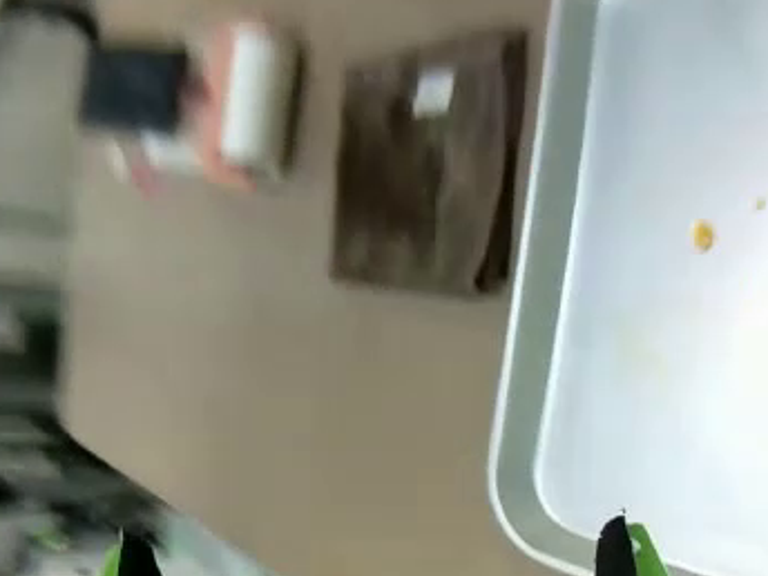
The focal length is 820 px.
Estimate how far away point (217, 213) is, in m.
0.751
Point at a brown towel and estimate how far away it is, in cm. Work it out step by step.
Position in the image: (432, 112)
Endpoints: (416, 288), (438, 43)
Size in pixels = √((438 - 416)² + (288 - 43)²) = 246 px
Actual size ≈ 16.6 cm
Depth = focal length · actual size / size in pixels = 820 · 16.6 / 246 = 55.3 cm
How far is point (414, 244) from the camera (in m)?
0.534
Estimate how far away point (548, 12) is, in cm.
47.1
